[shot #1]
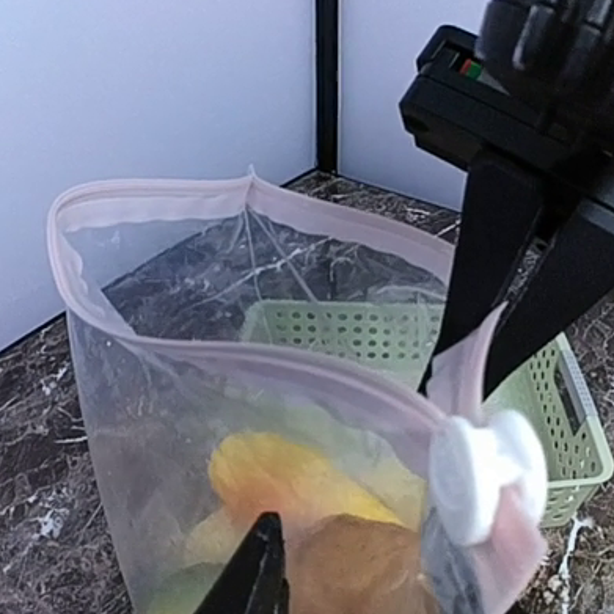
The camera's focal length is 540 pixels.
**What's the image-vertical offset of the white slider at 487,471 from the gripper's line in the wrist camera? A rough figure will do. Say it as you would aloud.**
up by twenty-eight millimetres

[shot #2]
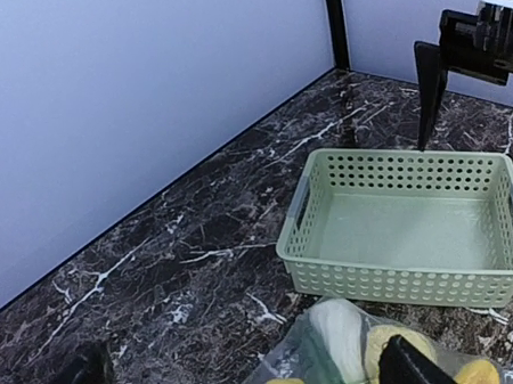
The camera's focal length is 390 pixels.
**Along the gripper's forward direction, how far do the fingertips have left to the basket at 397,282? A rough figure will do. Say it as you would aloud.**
two hundred thirty-seven millimetres

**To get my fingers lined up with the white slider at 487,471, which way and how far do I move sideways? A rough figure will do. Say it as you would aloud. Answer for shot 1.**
right by eighteen millimetres

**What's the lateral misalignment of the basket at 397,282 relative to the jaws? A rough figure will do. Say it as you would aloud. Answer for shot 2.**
right by one hundred sixty-nine millimetres

